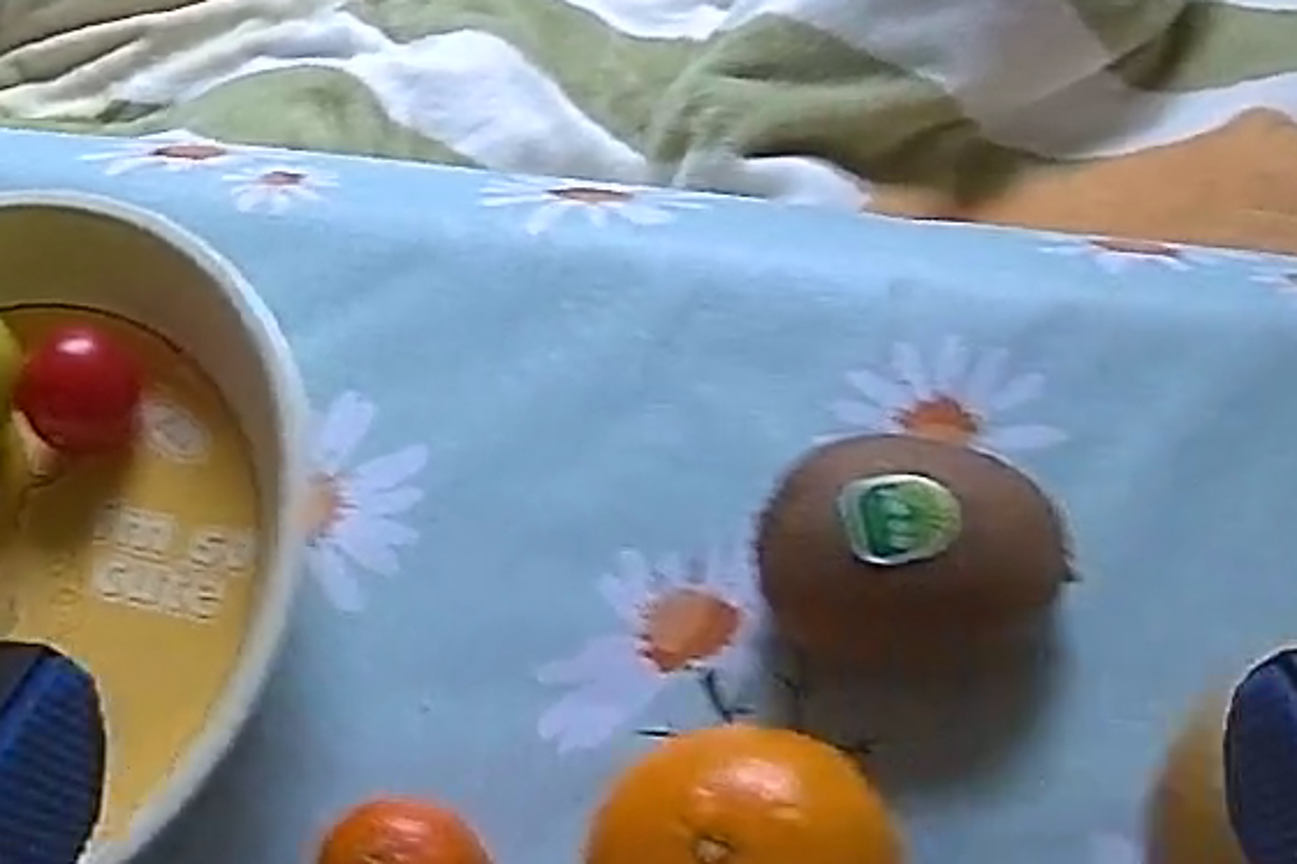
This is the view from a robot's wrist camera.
### If you rotated this photo by 180 degrees, would the red fruit at (75, 378) be the lower of the two, compared with the kiwi?
yes

### Which sideways nudge to the red fruit at (75, 378) is the risky one with the kiwi nearby, left or right from the camera's view?
right

### If the robot clears objects from right to left in the image, which does it pick first, the red fruit at (75, 378) or the kiwi?
the kiwi

